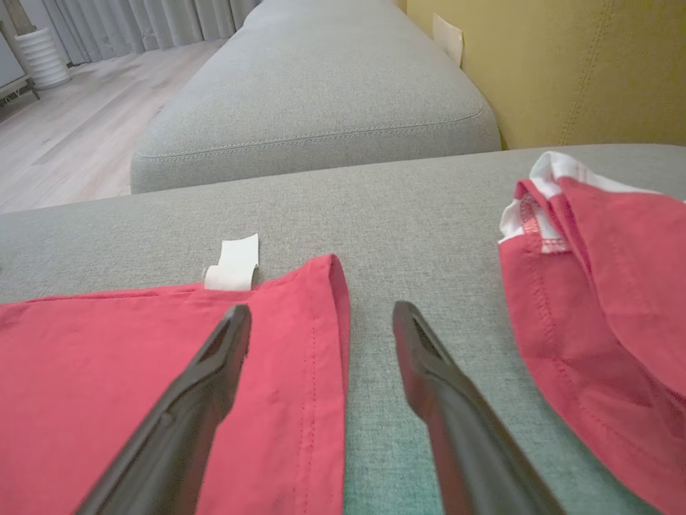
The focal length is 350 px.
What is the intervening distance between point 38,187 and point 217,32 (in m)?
2.59

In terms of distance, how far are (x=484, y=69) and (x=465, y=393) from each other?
25.80 inches

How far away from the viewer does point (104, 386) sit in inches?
6.00

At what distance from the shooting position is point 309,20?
97.4 cm

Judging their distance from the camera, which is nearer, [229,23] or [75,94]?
[75,94]

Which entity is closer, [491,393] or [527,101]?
[491,393]

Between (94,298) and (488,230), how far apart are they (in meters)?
0.24

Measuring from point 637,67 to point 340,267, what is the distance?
0.41 meters

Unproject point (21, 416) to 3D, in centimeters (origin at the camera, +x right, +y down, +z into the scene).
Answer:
(-14.8, 7.3, 14.2)

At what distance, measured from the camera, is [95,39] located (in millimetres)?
3135

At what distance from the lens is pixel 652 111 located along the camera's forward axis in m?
0.40

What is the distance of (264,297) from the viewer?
7.28 inches

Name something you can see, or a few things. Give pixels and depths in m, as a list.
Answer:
- red hem [316,342]: 0.159 m

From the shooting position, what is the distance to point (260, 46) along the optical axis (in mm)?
798

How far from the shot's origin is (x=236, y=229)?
9.83 inches

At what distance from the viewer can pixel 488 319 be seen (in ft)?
0.57

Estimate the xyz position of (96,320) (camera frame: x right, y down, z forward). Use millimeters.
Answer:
(-136, 35, 182)

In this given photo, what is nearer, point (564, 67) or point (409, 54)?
point (564, 67)
